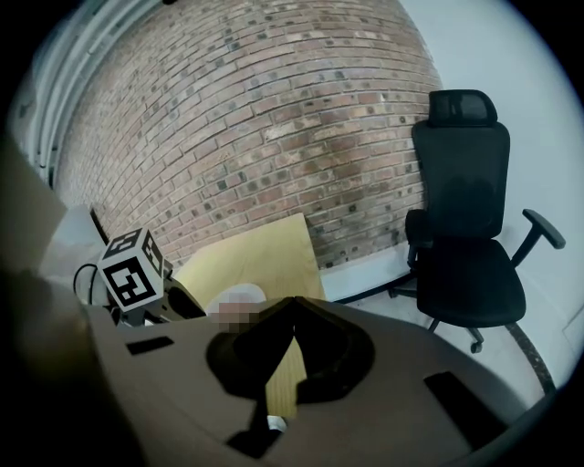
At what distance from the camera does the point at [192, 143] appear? 0.467 m.
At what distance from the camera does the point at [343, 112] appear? 0.445 m.
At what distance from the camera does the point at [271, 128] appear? 0.471 m.
